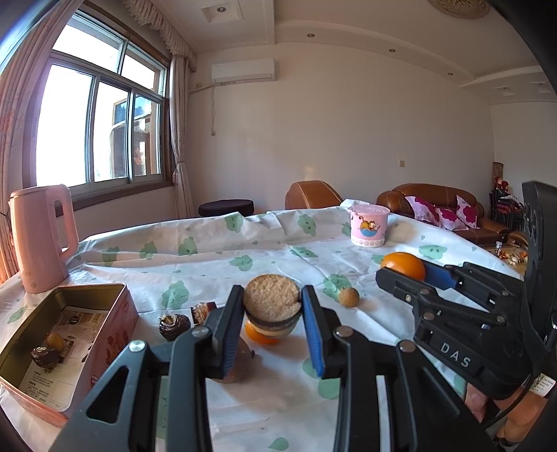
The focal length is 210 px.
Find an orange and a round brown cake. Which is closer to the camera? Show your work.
Orange: at (407, 264), depth ≈ 14.2 cm
Round brown cake: at (271, 297), depth ≈ 11.1 cm
Compare the depths: 11.1 < 14.2
Answer: round brown cake
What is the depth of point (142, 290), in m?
0.289
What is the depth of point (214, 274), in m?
0.349
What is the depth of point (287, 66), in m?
2.046
